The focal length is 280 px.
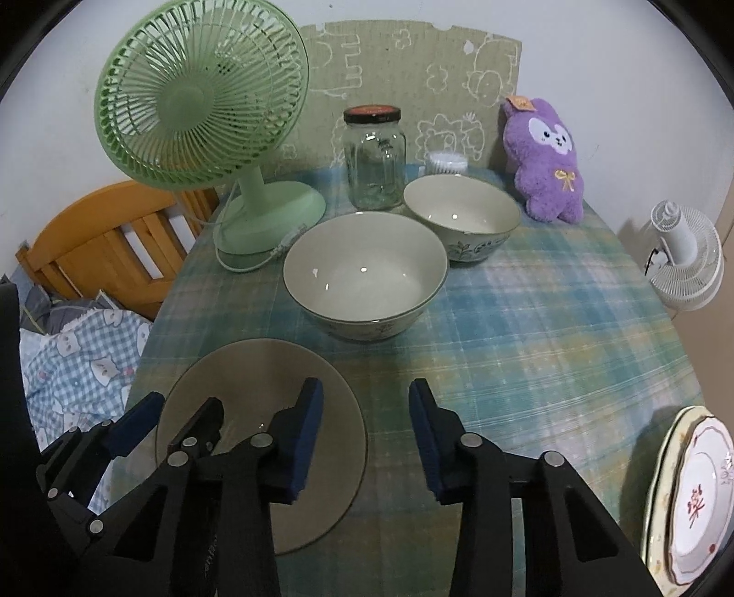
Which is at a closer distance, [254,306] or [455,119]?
[254,306]

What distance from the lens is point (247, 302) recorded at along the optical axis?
281 mm

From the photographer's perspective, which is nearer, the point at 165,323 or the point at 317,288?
the point at 317,288

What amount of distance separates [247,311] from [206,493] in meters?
0.230

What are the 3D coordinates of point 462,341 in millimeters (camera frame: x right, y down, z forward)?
(85, 23, 237)

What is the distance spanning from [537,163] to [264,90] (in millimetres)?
368

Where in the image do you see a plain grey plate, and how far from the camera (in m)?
(257, 368), 0.163 m

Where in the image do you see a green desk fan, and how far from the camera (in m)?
(271, 216), 0.346 m

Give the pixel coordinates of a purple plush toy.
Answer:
(544, 161)

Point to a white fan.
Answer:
(684, 262)

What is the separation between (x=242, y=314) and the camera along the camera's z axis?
27.2 cm

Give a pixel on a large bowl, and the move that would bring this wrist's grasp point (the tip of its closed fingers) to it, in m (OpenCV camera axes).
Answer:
(365, 276), offset (-0.001, -0.071, 0.122)

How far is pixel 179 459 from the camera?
0.209 ft

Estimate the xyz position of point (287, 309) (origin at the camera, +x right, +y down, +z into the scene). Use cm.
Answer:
(-7.6, -0.5, 27.2)

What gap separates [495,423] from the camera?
189mm

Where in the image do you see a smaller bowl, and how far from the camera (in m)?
(461, 216), 0.299 m

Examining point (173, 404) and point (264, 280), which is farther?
point (264, 280)

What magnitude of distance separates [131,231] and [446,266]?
2.243ft

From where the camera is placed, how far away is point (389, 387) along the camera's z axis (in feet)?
0.709

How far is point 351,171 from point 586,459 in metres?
0.402

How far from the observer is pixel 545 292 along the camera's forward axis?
265 mm

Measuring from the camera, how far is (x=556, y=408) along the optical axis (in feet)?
0.618

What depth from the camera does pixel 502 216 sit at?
0.864 ft
